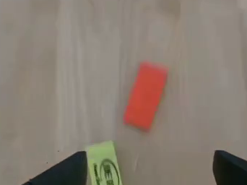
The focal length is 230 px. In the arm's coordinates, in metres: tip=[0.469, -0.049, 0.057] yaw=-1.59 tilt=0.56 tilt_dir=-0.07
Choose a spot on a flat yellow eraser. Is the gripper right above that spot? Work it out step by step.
Flat yellow eraser: pixel (107, 179)
Where the gripper would land: (142, 165)
Offset right in the picture ≈ -0.024 m
Offset up in the picture ≈ -0.008 m
Picture right, in the arm's axes = (cos(yaw), sin(yaw)) = (cos(-1.59), sin(-1.59)) = (-0.019, -1.000)
Picture up, in the arm's axes = (-sin(yaw), cos(yaw)) = (1.000, -0.019)
Move = offset right · picture right + offset up · picture up = -0.024 · (-0.019, -1.000) + (-0.008) · (1.000, -0.019) = (-0.008, 0.024) m
Goal = tip + move = (0.469, -0.049) + (-0.008, 0.024) = (0.461, -0.025) m
Length of the move = √((-0.008)² + 0.024²) = 0.025 m
Lined up (within 0.02 m)? 0.025 ≥ 0.02, so no
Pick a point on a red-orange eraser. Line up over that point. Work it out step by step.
Red-orange eraser: pixel (146, 96)
Where the gripper would land: (142, 165)
Offset right in the picture ≈ 0.003 m
Offset up in the picture ≈ 0.049 m
Picture right, in the arm's axes = (cos(yaw), sin(yaw)) = (cos(-1.59), sin(-1.59)) = (-0.019, -1.000)
Picture up, in the arm's axes = (-sin(yaw), cos(yaw)) = (1.000, -0.019)
Move = offset right · picture right + offset up · picture up = 0.003 · (-0.019, -1.000) + 0.049 · (1.000, -0.019) = (0.049, -0.004) m
Goal = tip + move = (0.469, -0.049) + (0.049, -0.004) = (0.518, -0.053) m
Length of the move = √(0.049² + (-0.004)²) = 0.049 m
Lined up already (within 0.02 m)? 0.049 ≥ 0.02, so no
